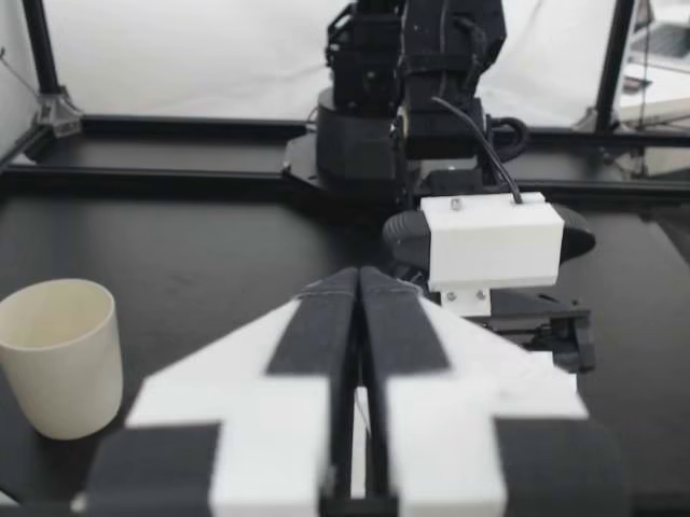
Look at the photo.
1. Where along the depth axis is the cup located at (59,355), counting from the camera?
40.9 cm
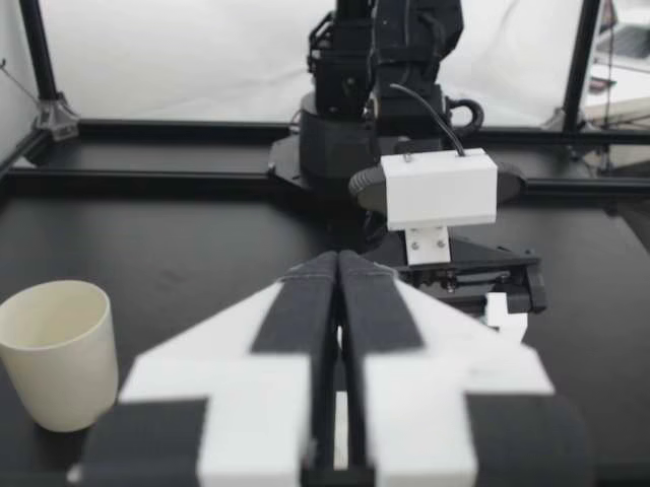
2. Where along the depth axis is the cup located at (59,350), counting from the camera?
40.8 cm
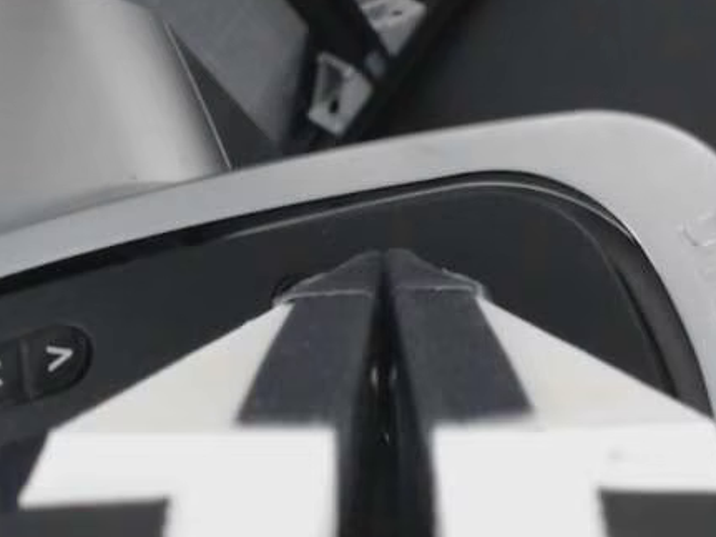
3. Where along the depth axis is the closed lid located at (628,180), counting from the camera?
17.1 cm
